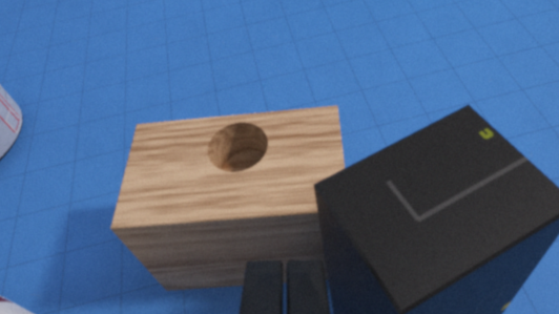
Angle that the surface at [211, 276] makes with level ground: 90°
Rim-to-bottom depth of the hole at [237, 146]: 2.1 centimetres
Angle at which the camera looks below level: 54°
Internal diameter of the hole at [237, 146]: 2.6 centimetres
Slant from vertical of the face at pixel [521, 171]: 90°
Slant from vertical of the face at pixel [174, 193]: 90°
